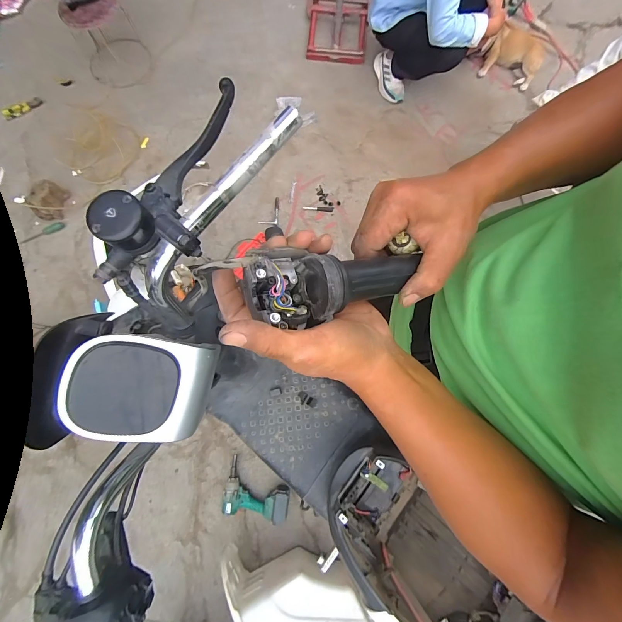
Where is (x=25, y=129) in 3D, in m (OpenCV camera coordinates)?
(-1.313, -0.835, 1.423)

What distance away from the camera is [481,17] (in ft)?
3.84

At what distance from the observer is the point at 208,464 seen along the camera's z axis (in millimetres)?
1220

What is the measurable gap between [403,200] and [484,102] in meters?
1.83

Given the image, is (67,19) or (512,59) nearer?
(67,19)

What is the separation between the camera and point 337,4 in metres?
1.59

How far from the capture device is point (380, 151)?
4.990ft

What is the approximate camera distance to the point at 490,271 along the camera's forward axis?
29.5cm

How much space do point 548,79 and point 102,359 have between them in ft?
7.50

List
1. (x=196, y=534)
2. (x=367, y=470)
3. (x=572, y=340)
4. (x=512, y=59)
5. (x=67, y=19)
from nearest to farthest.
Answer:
(x=572, y=340) < (x=367, y=470) < (x=196, y=534) < (x=67, y=19) < (x=512, y=59)

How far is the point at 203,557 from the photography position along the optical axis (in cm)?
114.2

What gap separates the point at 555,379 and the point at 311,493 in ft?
2.73

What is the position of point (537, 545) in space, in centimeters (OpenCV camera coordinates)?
(16.5, 17.1, 22.6)

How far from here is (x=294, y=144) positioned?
1.51m

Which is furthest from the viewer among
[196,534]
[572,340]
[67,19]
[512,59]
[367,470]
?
[512,59]

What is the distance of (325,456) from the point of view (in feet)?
2.97

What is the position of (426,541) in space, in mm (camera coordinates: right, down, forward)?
(301, 601, 808)

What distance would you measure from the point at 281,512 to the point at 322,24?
2268 mm

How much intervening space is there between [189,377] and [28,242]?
4.975 feet

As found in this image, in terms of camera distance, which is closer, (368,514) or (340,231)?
(368,514)

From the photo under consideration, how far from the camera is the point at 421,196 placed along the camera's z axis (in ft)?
0.80

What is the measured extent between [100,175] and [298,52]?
1.20m

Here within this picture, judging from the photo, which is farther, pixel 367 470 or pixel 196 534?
pixel 196 534
